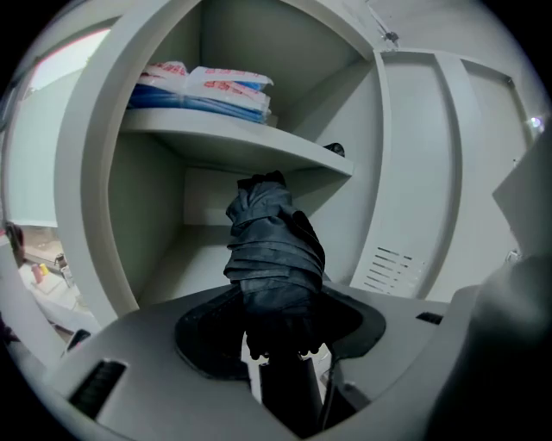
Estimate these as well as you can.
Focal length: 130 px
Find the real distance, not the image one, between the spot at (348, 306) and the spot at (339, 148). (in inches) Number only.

8.0

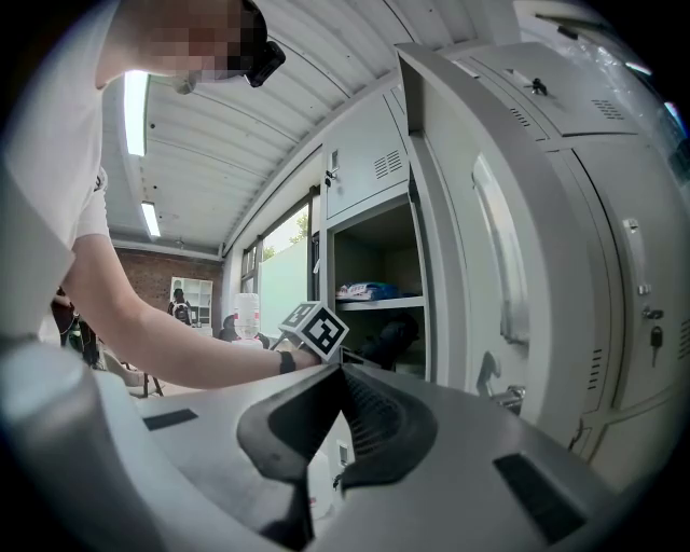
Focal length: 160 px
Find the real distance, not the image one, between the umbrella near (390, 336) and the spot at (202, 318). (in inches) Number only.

172.3

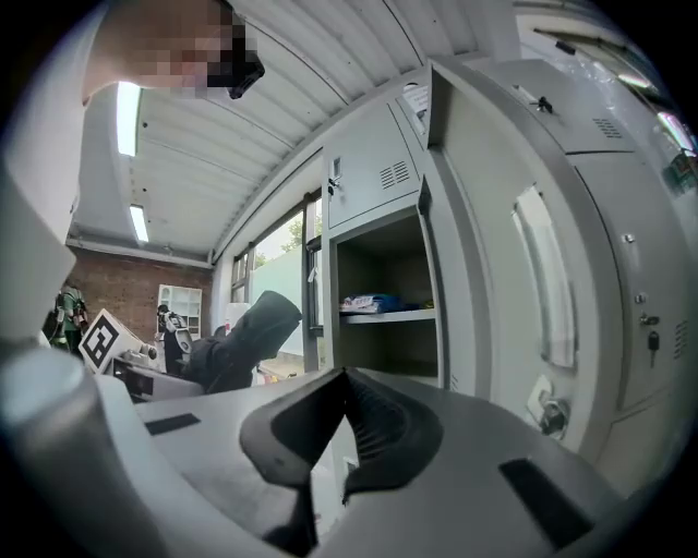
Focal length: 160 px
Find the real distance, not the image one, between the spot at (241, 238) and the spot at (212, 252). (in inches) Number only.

64.9

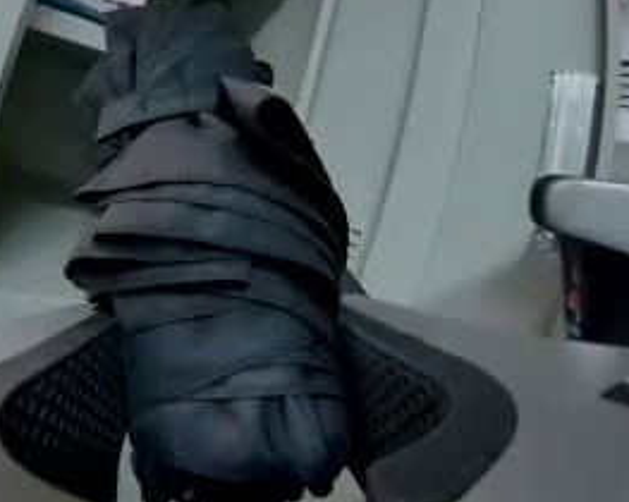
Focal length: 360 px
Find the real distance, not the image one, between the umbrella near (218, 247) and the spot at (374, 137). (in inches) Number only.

9.4

